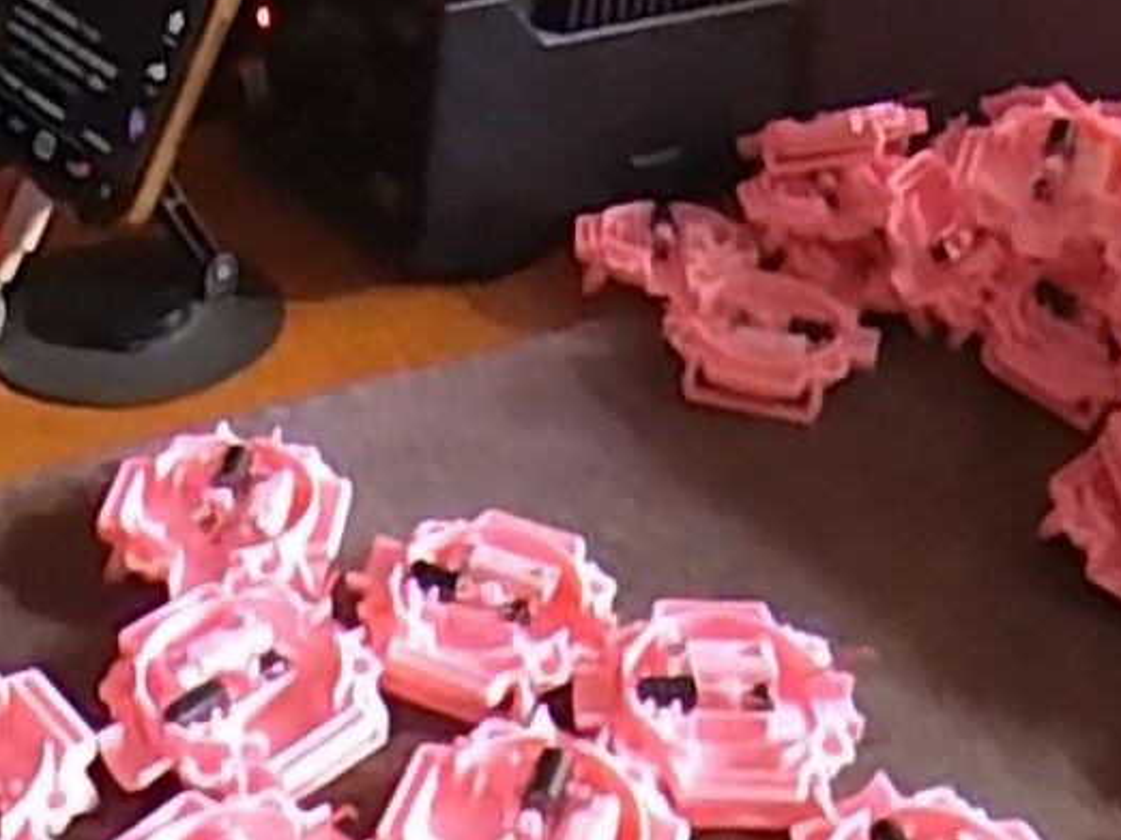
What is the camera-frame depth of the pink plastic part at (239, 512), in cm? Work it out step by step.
Opposite edges: (98, 512), (349, 512)
Actual size parallel to the image plane ≈ 5.7 cm
Apparent size = 349 - 98 = 251 px
Focal length ≈ 1700 px
Depth = focal length · actual size / apparent size = 1700 · 5.7 / 251 = 38.6 cm
